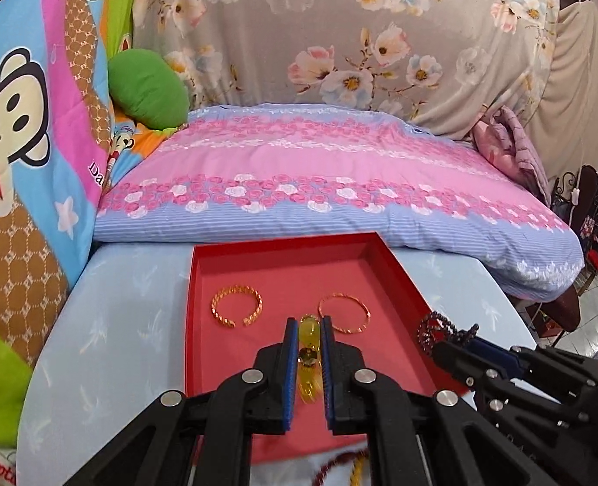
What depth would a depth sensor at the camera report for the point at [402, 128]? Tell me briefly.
Somewhere near 0.948 m.
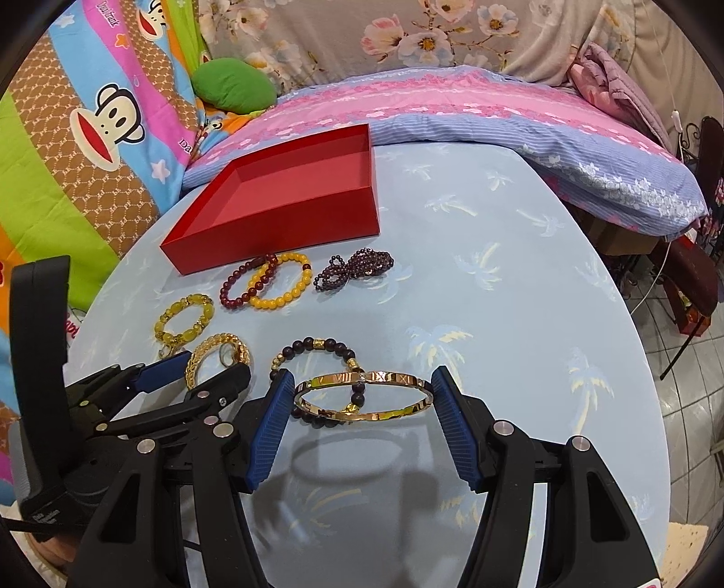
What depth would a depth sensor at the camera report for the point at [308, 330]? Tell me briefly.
Somewhere near 0.199 m.
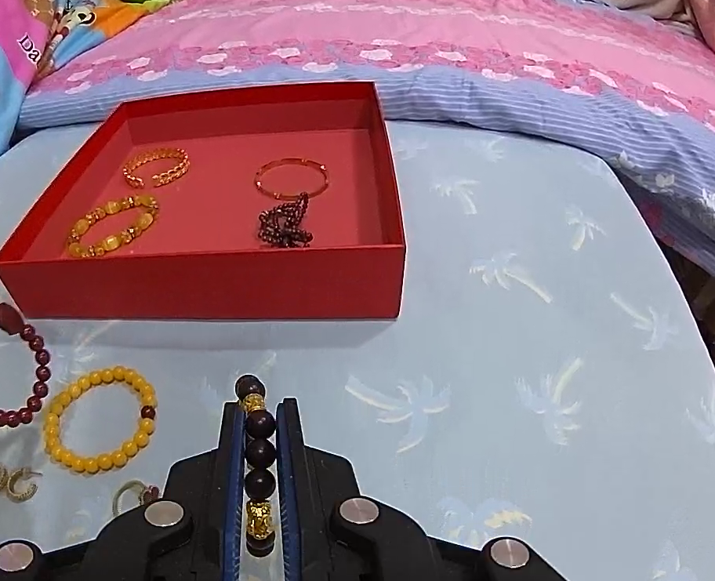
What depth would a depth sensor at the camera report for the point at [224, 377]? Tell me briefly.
Somewhere near 0.238 m.
